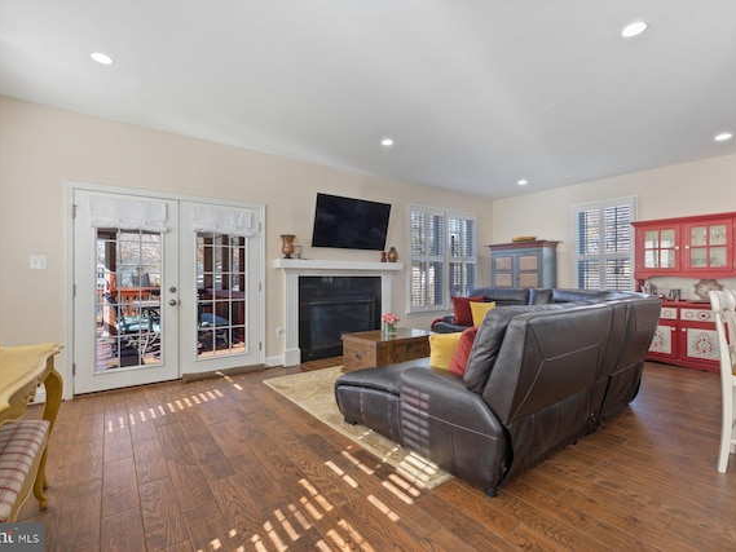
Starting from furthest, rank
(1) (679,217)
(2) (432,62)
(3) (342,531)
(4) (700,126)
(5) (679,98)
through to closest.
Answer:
(1) (679,217) > (4) (700,126) > (5) (679,98) > (2) (432,62) > (3) (342,531)

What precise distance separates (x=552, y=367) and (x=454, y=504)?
0.84m

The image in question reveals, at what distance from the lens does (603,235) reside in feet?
18.8

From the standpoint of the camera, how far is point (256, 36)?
92.2 inches

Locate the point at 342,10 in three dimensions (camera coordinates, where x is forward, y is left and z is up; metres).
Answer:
(2.10, 0.15, 1.51)

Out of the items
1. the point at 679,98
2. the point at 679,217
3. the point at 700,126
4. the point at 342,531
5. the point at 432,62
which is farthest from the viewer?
the point at 679,217

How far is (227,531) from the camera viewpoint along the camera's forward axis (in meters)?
1.64

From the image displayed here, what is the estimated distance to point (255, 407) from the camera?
3152 mm

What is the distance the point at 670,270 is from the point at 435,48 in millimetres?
4500

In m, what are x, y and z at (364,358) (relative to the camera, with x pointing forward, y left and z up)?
(3.75, 0.04, -0.84)

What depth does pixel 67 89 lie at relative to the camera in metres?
3.03

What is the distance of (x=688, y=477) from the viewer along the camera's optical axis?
2.03 metres

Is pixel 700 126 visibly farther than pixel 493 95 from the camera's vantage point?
Yes

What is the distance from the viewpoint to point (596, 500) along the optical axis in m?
1.83

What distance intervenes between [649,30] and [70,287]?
4.89 m

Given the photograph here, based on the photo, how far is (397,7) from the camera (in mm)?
2068

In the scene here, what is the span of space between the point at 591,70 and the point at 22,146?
15.4 feet

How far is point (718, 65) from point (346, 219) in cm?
383

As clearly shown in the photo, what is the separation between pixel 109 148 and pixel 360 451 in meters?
3.64

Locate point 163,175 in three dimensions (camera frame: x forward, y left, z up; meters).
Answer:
(3.87, 2.15, 1.06)

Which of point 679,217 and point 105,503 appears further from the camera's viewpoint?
point 679,217

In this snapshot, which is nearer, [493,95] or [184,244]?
[493,95]

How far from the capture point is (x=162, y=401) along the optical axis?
10.9ft
